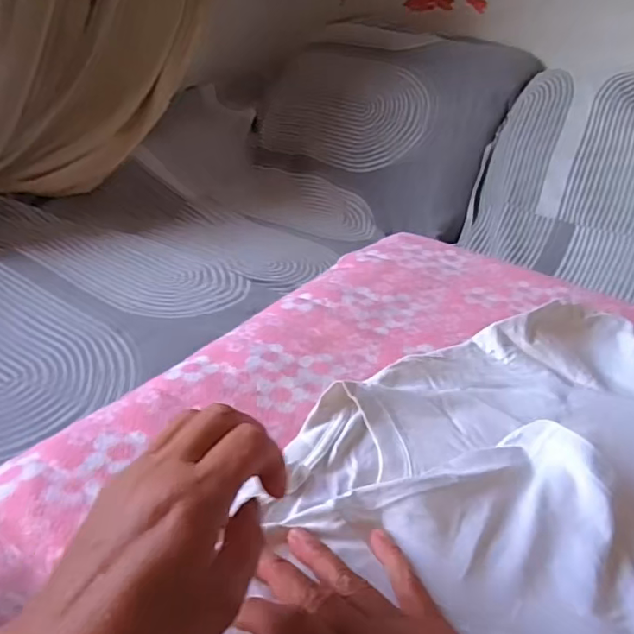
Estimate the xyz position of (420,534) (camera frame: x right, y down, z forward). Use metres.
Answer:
(0.064, 0.135, 0.345)

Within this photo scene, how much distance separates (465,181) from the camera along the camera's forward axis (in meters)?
1.56

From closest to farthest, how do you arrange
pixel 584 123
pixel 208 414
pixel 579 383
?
pixel 208 414 < pixel 579 383 < pixel 584 123

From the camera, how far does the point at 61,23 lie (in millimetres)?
1351

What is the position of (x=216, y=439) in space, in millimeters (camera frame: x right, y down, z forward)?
(-46, 56, 254)

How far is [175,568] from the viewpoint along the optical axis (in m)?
0.21

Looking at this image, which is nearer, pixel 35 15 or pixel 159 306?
pixel 159 306

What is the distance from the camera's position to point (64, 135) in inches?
57.43

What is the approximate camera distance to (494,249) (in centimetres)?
144.9

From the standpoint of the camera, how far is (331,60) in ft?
5.96

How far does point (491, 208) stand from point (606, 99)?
398 millimetres

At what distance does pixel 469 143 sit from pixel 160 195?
869mm

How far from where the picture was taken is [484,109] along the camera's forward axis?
1.62 meters

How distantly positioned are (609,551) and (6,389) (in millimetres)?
809

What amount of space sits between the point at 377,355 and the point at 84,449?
26.6 cm

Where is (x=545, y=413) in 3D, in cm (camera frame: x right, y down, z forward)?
(19.1, 8.1, 46.4)

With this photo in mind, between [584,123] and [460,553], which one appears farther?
[584,123]

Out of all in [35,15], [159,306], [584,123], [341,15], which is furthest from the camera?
[341,15]

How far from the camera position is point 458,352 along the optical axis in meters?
0.53

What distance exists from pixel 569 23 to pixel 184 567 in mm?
1970

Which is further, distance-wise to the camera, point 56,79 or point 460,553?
point 56,79

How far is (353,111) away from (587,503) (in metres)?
1.56

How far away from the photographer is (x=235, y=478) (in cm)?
24.1
